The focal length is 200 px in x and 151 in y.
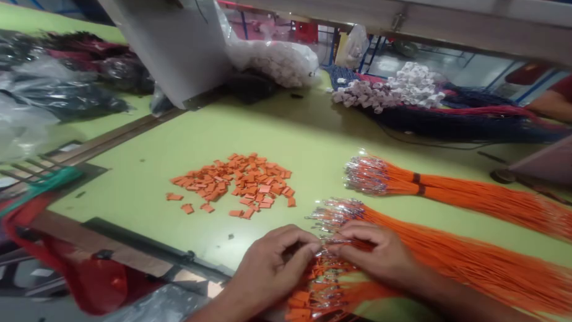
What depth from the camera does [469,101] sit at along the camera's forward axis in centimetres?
60.8

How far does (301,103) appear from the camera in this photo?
0.636 meters

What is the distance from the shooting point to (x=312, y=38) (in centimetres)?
338.7

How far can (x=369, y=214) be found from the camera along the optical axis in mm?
322

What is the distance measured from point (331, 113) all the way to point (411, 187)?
1.236ft

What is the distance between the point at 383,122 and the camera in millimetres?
529

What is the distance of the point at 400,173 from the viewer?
38.0 cm

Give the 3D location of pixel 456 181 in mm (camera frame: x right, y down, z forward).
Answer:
(350, 59, 347)

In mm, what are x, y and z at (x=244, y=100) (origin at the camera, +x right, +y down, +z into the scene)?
(-123, -250, 638)

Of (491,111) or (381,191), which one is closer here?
(381,191)

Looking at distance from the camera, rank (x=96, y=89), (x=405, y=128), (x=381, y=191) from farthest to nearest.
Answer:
1. (x=96, y=89)
2. (x=405, y=128)
3. (x=381, y=191)

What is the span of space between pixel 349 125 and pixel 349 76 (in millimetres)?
344

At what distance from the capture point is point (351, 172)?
1.226 feet

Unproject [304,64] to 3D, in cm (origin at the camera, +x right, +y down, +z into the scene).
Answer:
(5.9, -40.4, 60.9)

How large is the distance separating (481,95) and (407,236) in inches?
28.10

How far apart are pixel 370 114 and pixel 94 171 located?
2.141 feet

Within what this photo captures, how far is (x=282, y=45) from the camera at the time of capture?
0.601 metres

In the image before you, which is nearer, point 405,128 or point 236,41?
point 405,128

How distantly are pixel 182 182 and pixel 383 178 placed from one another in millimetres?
380

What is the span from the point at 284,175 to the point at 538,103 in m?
1.091

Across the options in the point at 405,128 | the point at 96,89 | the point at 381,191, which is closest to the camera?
the point at 381,191

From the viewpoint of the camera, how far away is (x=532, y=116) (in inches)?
20.04
